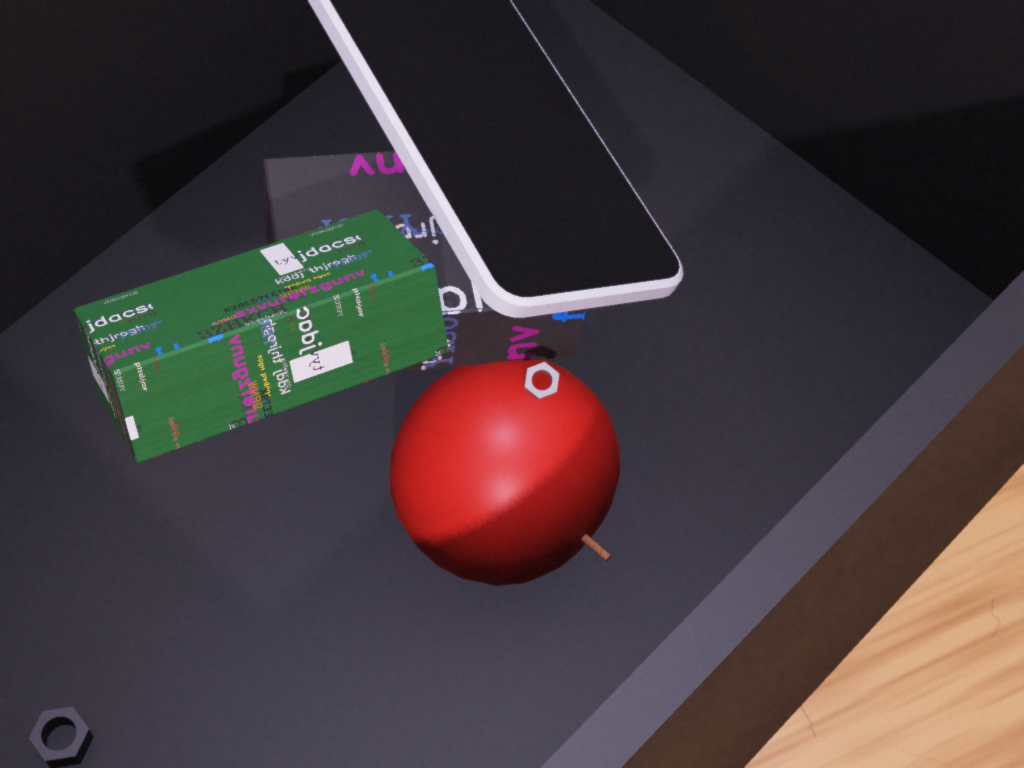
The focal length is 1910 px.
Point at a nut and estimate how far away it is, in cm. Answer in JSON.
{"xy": [52, 723], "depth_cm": 59.4}
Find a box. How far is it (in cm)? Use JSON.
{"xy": [261, 333], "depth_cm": 50.3}
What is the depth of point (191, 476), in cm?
63.9
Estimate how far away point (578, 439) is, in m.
0.573
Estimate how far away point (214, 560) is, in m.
0.625
